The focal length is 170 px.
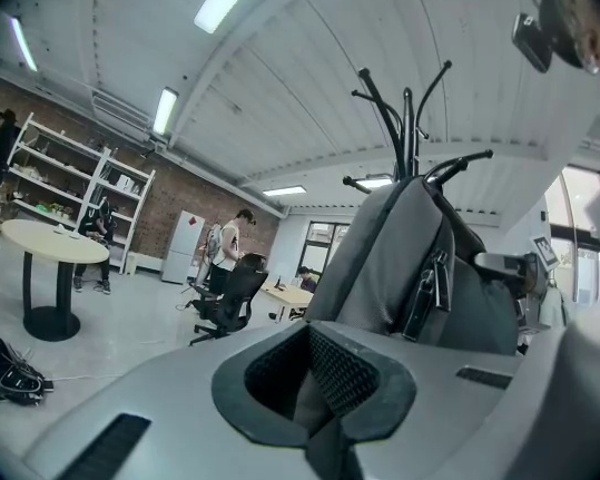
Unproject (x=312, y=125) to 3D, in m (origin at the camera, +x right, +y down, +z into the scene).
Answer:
(0.149, -1.454, 1.875)

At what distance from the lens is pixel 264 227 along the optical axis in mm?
4860

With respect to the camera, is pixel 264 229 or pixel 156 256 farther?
pixel 264 229

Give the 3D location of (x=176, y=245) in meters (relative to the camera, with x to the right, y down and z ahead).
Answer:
(-2.426, 0.110, 2.875)

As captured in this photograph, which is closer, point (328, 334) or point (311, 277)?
point (328, 334)

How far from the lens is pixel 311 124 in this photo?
1863mm

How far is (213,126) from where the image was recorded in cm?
221.1

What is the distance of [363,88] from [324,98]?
42.5cm

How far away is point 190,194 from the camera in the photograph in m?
3.333

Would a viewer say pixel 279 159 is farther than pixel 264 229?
No

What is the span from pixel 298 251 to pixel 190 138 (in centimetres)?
362.7

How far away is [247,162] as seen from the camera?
313.7cm

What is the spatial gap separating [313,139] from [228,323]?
2472 mm

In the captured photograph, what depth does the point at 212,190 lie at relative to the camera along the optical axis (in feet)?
12.083

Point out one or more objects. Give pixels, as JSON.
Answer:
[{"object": "backpack", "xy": [391, 258]}, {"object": "rack", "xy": [400, 135]}]

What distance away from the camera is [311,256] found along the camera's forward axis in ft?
14.791

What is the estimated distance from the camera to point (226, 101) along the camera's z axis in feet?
5.566

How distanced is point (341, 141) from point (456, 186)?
6.238 feet
